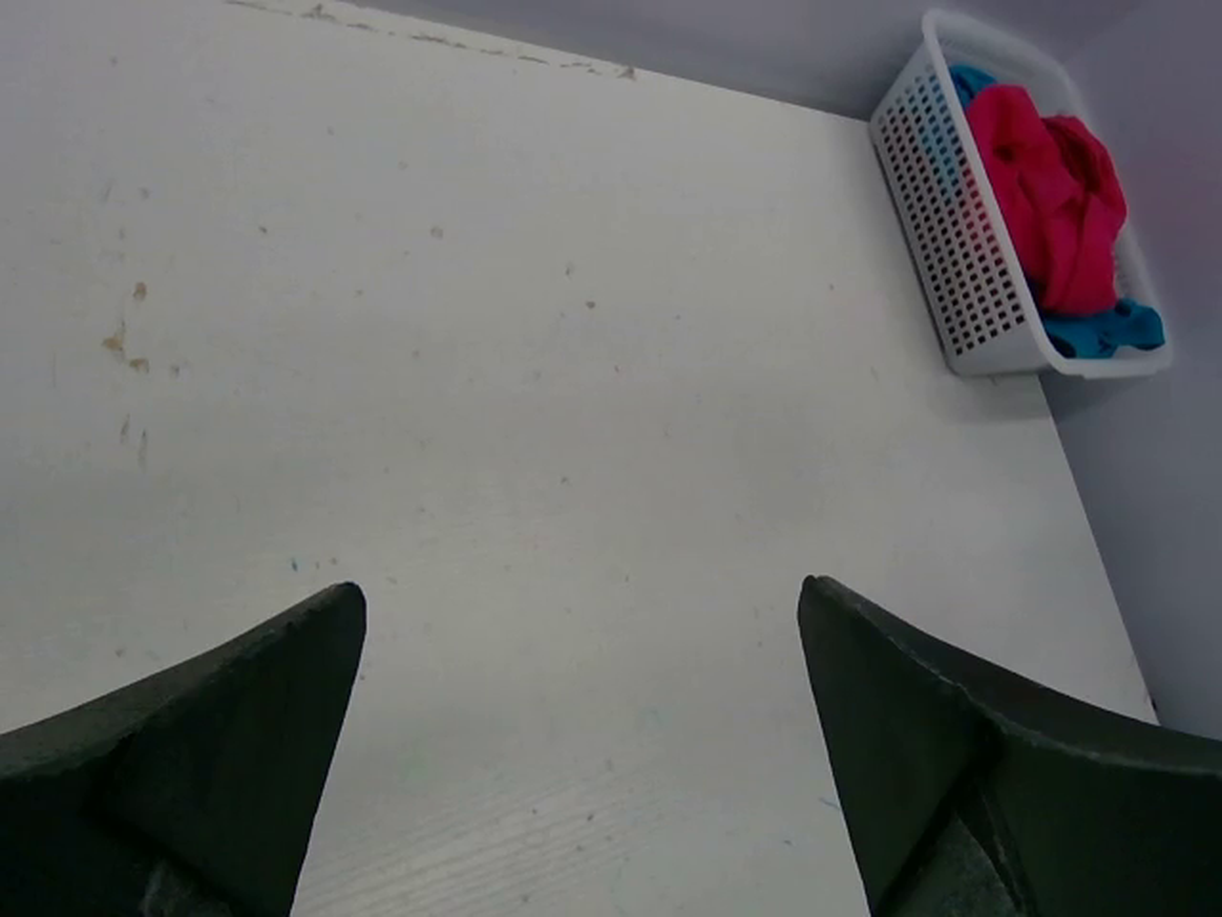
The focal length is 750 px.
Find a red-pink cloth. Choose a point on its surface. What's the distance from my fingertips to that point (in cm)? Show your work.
Where the fingertips would meet: at (582, 587), depth ~ 14.8 cm
Red-pink cloth: at (1058, 191), depth ~ 63.1 cm
Ahead = object depth - fingertip depth = 63.1 - 14.8 = 48.3 cm
Right of the fingertips ~ 38.1 cm
Down from the fingertips ~ -25.8 cm
Straight-line distance = sqrt(ahead**2 + right**2 + down**2) = sqrt(48.3**2 + 38.1**2 + (-25.8)**2) = 66.7 cm
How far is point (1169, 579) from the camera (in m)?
0.750
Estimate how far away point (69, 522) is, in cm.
31.8
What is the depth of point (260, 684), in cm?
10.3
